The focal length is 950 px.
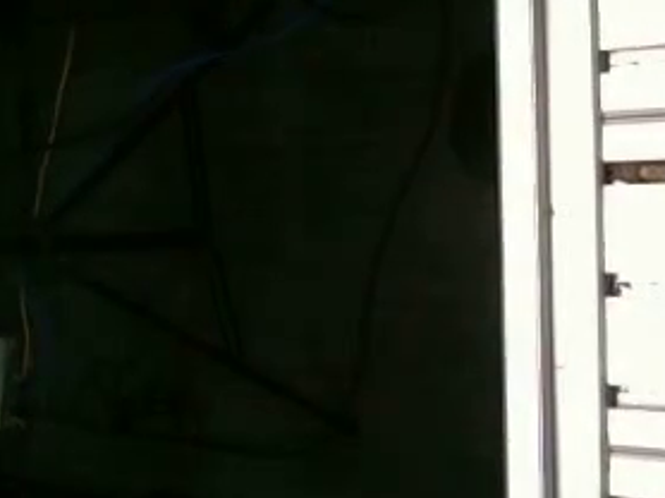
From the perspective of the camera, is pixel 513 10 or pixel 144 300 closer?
pixel 513 10

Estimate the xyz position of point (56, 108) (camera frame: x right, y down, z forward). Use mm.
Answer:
(-375, -190, 1274)

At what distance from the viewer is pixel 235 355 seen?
119.3 centimetres

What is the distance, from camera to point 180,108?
1206mm

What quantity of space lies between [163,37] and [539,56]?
3.204 feet

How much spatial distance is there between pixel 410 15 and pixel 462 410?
460 millimetres

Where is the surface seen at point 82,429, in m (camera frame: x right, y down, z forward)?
(-0.338, 0.244, 1.283)

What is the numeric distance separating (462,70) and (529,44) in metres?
0.798

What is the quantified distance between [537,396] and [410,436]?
2.700 feet

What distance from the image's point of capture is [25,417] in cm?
131.5

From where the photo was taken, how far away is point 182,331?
121.9 cm

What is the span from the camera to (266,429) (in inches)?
46.52

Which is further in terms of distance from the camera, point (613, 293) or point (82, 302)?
point (82, 302)

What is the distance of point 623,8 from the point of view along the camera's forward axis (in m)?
0.297

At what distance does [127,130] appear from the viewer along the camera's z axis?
123.4 centimetres

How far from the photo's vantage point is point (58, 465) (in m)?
1.302

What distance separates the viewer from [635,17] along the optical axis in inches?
11.67

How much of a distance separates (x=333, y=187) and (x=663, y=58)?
84.9cm

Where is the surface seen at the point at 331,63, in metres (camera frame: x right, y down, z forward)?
(-0.002, -0.223, 1.135)

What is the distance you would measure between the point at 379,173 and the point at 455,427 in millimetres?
306

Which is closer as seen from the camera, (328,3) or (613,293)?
(613,293)
